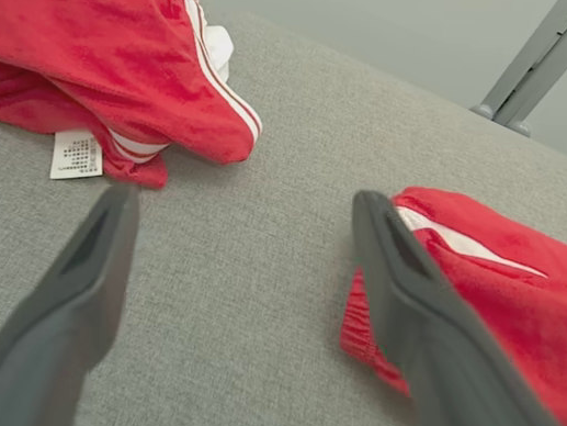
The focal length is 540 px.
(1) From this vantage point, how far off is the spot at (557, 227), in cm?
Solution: 40.5
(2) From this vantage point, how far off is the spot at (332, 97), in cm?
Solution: 42.1
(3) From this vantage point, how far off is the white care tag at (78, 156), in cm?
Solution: 26.4
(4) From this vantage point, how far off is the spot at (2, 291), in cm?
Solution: 21.4
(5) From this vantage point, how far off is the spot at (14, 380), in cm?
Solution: 6.3
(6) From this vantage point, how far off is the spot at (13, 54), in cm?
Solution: 23.3
